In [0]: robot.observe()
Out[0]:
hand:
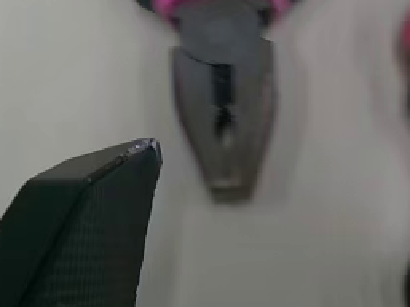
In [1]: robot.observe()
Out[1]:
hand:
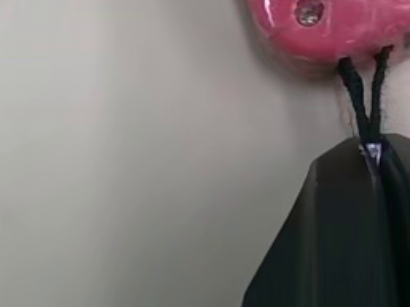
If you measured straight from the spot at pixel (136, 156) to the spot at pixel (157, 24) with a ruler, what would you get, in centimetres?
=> 2.5 cm.
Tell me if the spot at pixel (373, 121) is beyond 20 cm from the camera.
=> Nope.
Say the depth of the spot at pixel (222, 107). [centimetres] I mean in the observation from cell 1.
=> 10.5 cm.
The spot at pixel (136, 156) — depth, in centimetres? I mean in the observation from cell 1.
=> 10.4 cm.
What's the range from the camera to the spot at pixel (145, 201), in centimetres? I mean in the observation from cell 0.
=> 10.1 cm.
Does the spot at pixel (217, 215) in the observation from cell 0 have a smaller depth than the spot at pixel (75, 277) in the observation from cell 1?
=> Nope.
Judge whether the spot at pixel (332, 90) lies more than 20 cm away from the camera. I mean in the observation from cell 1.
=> Nope.
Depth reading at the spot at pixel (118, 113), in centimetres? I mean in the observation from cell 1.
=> 10.7 cm.
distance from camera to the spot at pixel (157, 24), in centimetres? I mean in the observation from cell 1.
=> 11.2 cm.
